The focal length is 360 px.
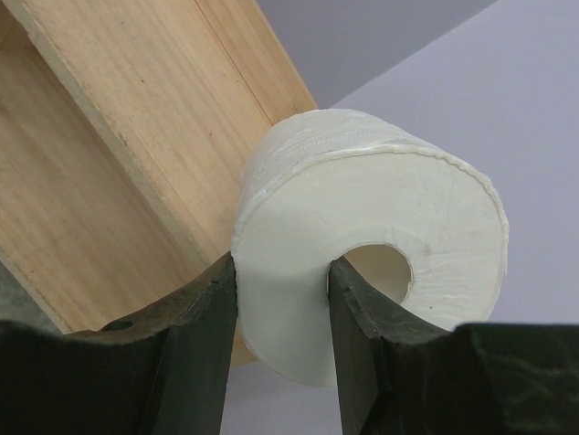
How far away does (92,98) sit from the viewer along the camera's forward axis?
22.3 centimetres

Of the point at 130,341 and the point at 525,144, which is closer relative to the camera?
the point at 130,341

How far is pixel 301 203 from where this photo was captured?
128 millimetres

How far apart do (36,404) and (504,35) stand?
1.883 feet

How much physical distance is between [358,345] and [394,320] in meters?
0.015

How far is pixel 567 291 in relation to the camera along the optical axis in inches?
14.15

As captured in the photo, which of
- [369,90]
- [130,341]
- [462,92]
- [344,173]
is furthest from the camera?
[369,90]

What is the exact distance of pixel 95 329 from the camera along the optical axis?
0.376 meters

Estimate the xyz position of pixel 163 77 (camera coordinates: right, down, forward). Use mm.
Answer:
(-98, -110, 280)

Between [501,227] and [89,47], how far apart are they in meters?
0.261

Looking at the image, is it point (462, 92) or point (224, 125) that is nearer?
point (224, 125)

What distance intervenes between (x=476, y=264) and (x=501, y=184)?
1.118ft

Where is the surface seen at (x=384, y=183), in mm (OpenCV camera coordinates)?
(33, -12, 126)

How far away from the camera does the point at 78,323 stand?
36.6 centimetres

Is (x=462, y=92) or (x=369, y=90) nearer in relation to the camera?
(x=462, y=92)

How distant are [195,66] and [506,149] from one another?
36.6cm

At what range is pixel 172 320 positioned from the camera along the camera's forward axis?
7.8 centimetres

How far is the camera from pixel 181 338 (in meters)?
0.070

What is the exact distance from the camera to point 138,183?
0.237m

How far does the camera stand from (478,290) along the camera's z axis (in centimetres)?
14.2

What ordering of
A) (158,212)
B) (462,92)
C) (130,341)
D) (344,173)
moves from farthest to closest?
(462,92)
(158,212)
(344,173)
(130,341)

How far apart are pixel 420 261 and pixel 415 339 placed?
103 mm

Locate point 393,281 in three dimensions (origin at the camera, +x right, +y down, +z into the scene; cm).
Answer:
(4.3, 2.7, 14.9)
